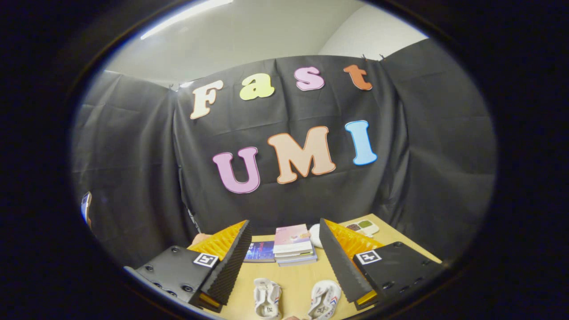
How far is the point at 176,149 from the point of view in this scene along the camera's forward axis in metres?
0.863

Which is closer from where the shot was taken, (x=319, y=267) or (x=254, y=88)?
(x=319, y=267)

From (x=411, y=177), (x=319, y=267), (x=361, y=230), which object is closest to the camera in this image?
(x=319, y=267)

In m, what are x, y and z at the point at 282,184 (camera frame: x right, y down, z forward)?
(-0.039, 0.125, 0.848)

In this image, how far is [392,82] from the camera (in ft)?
2.443

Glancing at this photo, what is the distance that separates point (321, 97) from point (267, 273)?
3.635 feet

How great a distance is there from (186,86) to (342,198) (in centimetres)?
161.1

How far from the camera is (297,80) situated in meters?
0.823

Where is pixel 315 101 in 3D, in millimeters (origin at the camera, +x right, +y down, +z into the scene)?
(167, -464, 822)

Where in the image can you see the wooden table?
(293, 280)

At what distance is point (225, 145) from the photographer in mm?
857

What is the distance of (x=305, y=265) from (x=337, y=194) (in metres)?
0.516

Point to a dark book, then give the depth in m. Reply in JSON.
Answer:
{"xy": [260, 252], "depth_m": 0.552}

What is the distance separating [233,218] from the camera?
0.870 m

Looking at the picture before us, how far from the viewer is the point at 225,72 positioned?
843 mm

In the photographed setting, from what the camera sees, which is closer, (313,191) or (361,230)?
(361,230)

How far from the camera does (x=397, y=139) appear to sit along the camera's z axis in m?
0.781

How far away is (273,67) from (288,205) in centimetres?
109.9

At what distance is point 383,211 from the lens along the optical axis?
803 mm
